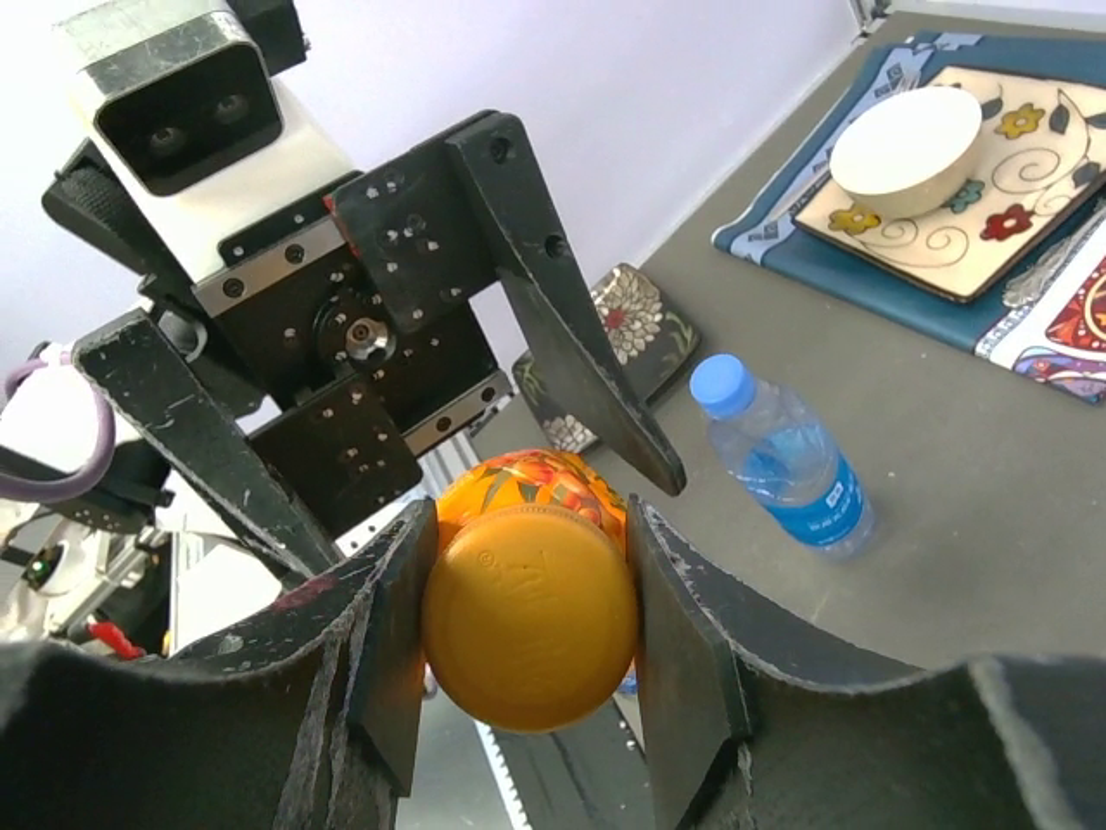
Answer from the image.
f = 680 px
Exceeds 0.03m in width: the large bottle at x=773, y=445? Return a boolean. true
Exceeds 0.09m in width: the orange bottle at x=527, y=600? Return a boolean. false
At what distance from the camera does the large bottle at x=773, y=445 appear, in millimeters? 402mm
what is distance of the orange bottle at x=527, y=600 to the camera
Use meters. 0.118m
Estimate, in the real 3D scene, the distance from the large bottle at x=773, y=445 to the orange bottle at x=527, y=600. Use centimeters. 31.5cm
